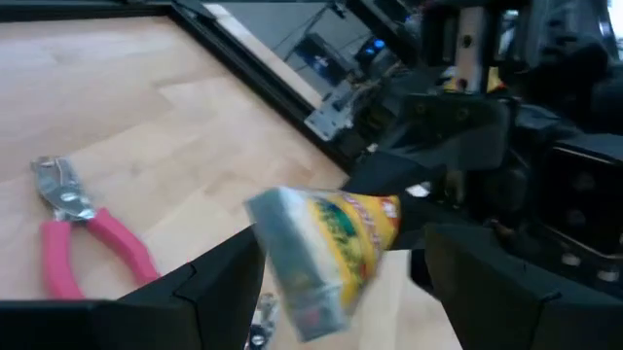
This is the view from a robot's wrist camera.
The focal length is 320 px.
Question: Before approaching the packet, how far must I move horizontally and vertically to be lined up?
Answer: Correction is 0.7 cm left and 1.4 cm up.

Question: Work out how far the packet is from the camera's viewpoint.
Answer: Maybe 8.4 cm.

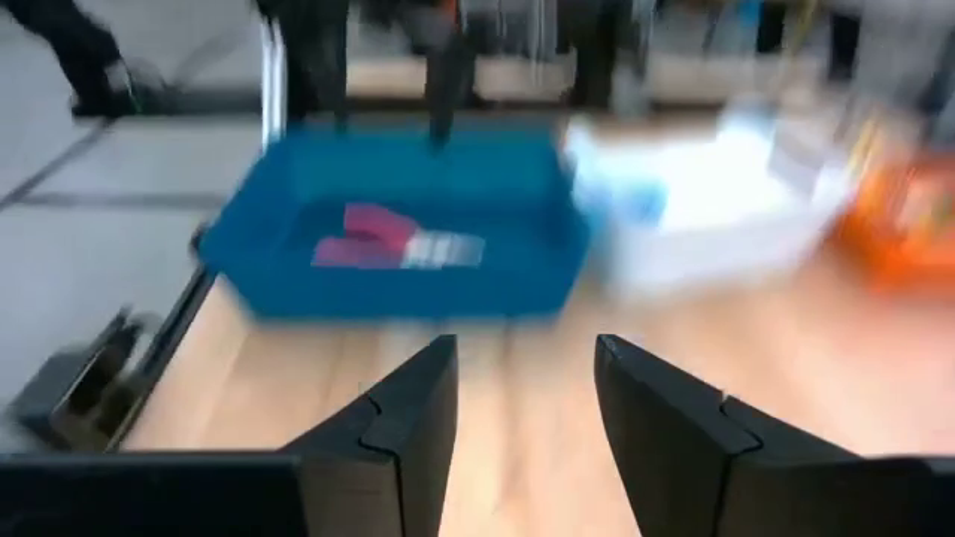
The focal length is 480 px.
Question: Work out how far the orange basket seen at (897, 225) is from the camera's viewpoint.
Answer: Maybe 37.9 cm.

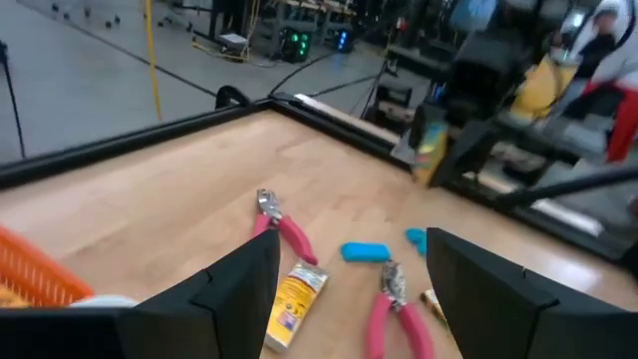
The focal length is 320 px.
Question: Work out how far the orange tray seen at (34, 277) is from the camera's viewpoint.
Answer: Maybe 21.2 cm.

